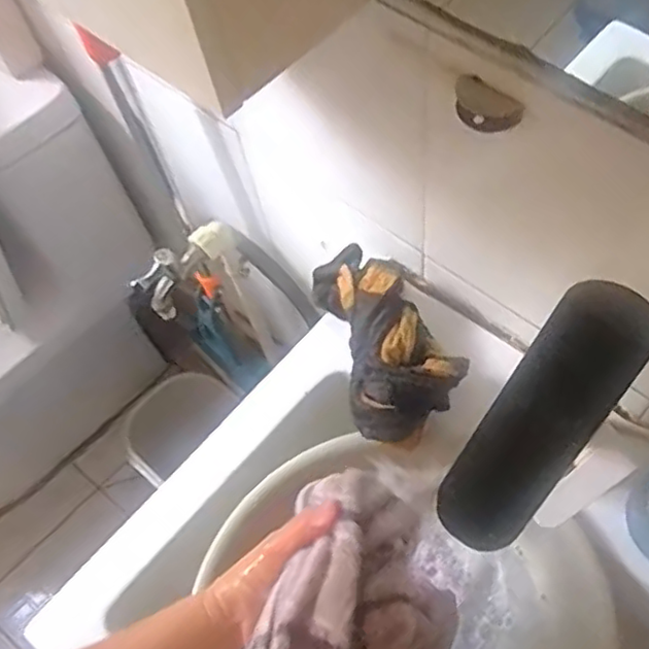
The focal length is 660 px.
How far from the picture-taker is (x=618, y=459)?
0.471 metres

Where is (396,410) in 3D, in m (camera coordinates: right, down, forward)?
(0.062, 0.074, 0.548)

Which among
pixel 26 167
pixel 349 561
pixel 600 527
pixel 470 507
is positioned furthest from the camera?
pixel 26 167

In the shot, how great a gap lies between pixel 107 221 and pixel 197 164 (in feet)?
0.540

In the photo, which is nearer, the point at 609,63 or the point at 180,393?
the point at 609,63

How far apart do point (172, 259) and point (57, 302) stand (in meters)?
0.371

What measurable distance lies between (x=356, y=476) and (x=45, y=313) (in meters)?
0.841

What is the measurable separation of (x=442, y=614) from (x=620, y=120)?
319mm

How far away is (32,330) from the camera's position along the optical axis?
1.135 metres

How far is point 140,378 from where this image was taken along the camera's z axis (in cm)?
150.7

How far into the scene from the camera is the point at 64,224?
3.494ft

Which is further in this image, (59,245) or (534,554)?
(59,245)

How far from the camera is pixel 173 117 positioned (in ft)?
3.437

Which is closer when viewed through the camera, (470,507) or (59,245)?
(470,507)

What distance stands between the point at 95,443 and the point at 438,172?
108.3 centimetres

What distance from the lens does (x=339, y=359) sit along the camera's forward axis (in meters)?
0.643

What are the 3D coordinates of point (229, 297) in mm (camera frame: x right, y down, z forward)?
(-148, -38, 1133)

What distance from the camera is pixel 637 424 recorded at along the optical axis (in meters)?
0.568

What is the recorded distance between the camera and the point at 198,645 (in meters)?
0.406

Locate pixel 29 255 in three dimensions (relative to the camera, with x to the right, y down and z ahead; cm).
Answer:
(-42.2, -9.2, 106.0)

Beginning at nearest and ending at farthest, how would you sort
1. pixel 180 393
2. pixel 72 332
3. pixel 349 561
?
pixel 349 561 → pixel 72 332 → pixel 180 393

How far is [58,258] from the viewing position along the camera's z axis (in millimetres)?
1086

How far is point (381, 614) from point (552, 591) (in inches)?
10.01
